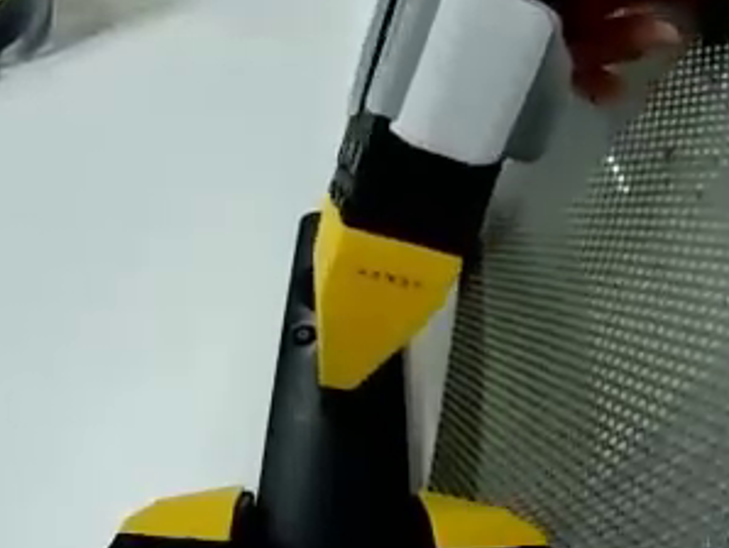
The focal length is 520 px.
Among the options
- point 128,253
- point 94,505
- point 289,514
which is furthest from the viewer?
point 128,253

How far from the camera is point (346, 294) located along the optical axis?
10.5cm

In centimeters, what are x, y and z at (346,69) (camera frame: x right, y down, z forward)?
(-1.3, -16.1, 38.6)

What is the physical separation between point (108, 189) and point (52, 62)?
0.298 m

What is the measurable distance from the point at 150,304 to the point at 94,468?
72 mm

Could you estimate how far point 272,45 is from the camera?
0.434 meters

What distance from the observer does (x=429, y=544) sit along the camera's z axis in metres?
0.086

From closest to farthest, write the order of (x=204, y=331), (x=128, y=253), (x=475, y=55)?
(x=475, y=55) < (x=204, y=331) < (x=128, y=253)

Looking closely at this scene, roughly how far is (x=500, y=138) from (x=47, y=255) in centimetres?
20.8

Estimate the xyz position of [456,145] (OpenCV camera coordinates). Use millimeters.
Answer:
(16, -22, 86)

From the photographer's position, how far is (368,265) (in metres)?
0.101

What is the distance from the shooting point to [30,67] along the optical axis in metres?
0.411

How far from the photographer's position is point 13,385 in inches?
5.98

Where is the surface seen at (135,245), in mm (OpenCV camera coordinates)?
(-101, -11, 214)

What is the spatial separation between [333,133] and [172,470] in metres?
0.218

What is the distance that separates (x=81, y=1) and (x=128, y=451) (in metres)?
0.560

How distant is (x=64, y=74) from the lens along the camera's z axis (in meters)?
0.387

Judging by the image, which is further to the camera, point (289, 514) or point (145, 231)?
point (145, 231)

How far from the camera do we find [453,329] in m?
0.185

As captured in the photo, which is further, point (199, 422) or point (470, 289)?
point (470, 289)

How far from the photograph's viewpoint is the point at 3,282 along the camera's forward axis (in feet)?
0.624
